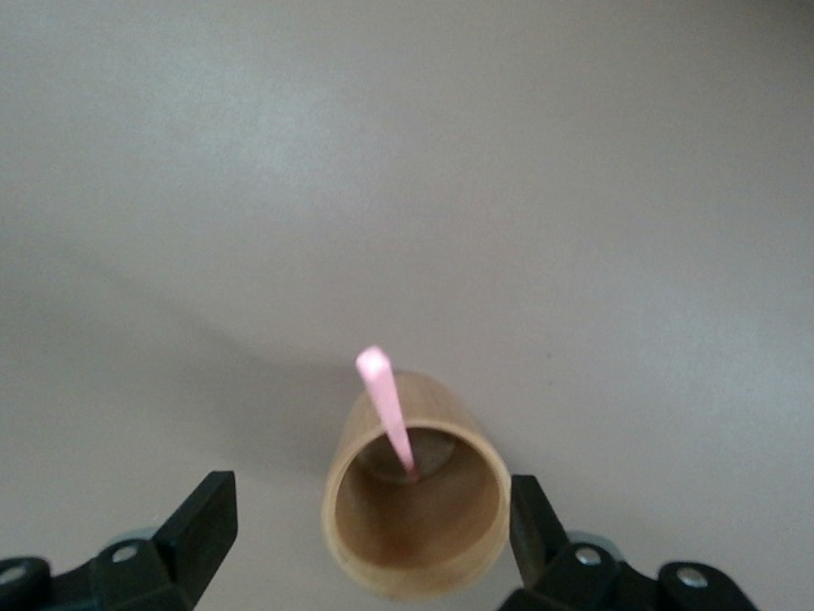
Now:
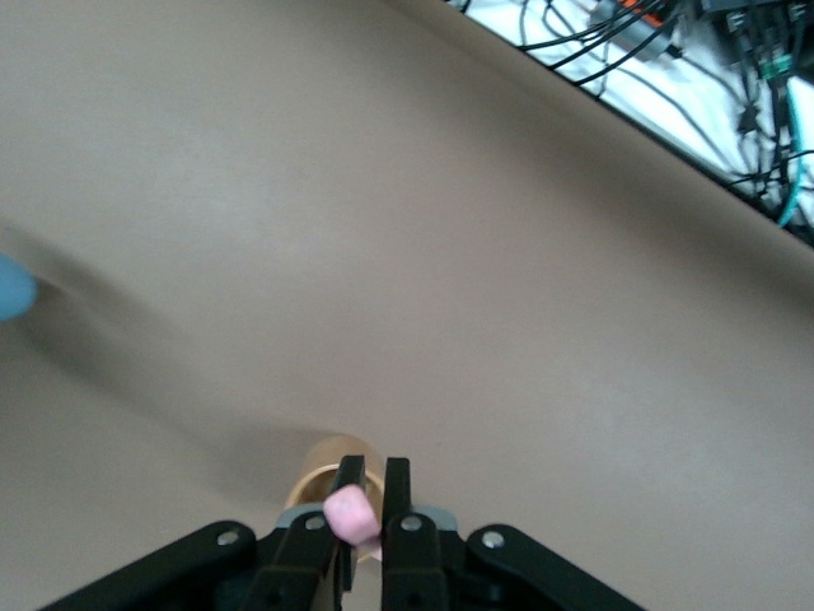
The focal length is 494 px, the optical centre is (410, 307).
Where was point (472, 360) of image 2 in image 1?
[601, 253]
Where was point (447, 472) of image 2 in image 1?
[565, 425]
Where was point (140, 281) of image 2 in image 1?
[87, 150]
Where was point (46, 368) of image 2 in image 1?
out of view
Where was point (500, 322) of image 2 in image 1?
[644, 192]
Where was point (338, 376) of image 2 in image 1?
[395, 283]
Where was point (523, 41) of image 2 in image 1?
out of view
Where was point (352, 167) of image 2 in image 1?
out of view
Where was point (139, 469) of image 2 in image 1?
[111, 429]
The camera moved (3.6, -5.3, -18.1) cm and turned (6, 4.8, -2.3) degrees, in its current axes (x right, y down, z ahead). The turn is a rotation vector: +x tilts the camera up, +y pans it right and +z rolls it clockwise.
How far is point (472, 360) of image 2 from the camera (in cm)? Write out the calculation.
In image 1: (601, 253)
Lens distortion: small
Without the rotation = (601, 253) rotated by (-6, -4.8, 2.3) degrees = (555, 312)
Disparity in x = 555 - 472 = 83 px
Pixels from centre = 555 - 410 = 145 px
Depth = (focal length * move right - pixels from centre * move ahead) / disparity = (494 * 3.6 - 145 * (-18.1)) / 83 = (1778.4 - (-2624.5)) / 83 = 4402.9 / 83 = 53.0 cm
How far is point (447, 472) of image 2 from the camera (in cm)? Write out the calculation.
In image 1: (565, 425)
Lens distortion: small
Without the rotation = (565, 425) rotated by (-6, -4.8, 2.3) degrees = (519, 483)
Disparity in x = 519 - 447 = 72 px
Pixels from centre = 519 - 410 = 109 px
Depth = (focal length * move right - pixels from centre * move ahead) / disparity = (494 * 3.6 - 109 * (-18.1)) / 72 = (1778.4 - (-1972.9)) / 72 = 3751.3 / 72 = 52.1 cm
